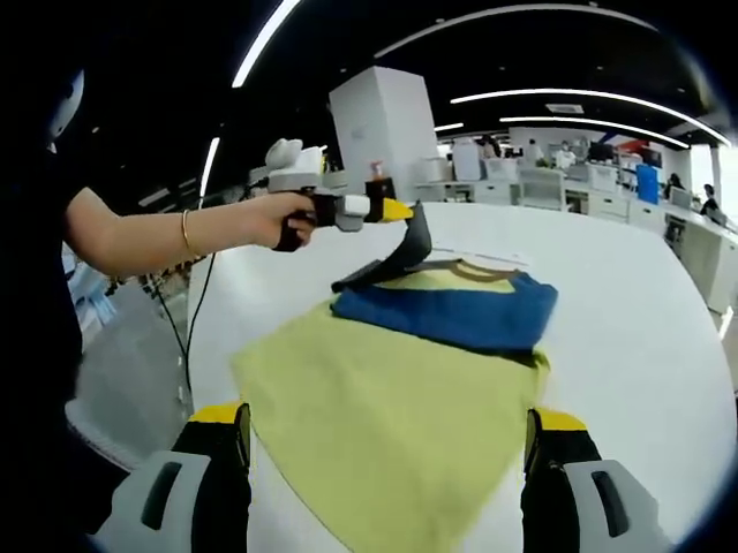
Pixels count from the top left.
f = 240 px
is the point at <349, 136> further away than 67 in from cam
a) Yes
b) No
a) Yes
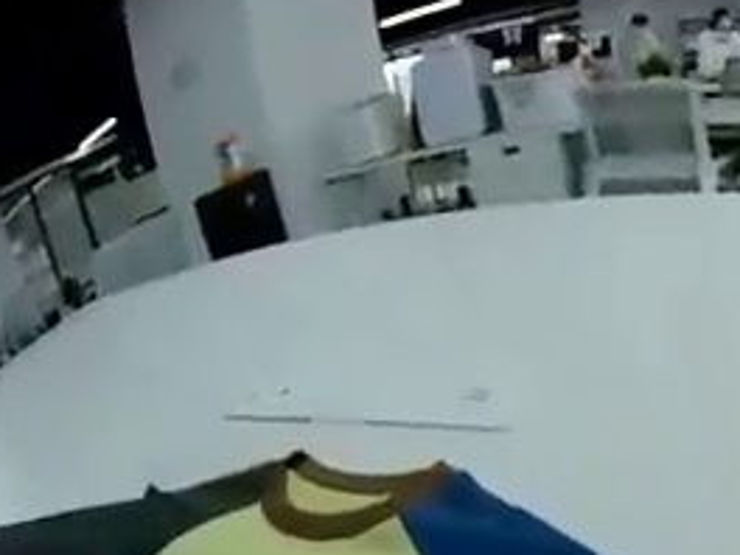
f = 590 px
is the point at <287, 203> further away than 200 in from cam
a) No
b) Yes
a) No
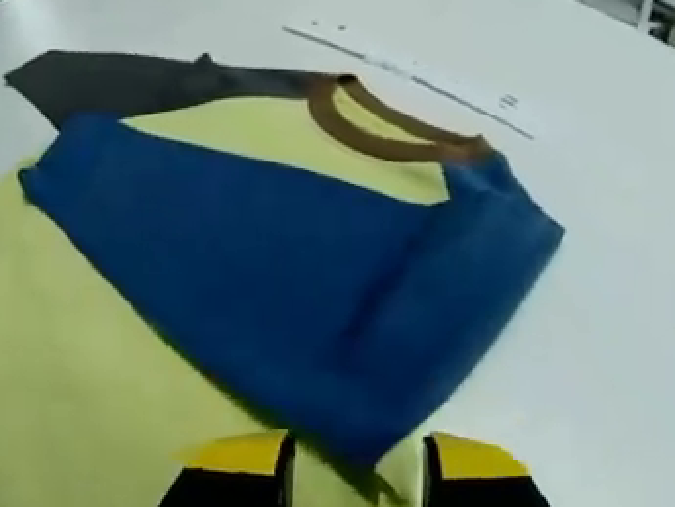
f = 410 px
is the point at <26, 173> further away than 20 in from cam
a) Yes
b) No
b) No
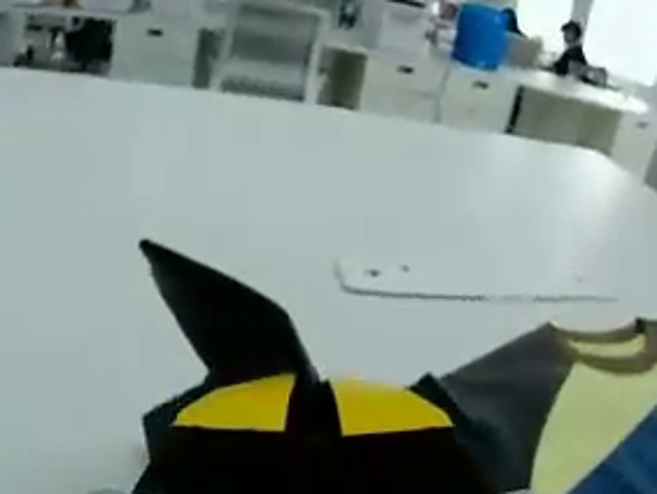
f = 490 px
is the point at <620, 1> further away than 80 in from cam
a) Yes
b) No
a) Yes
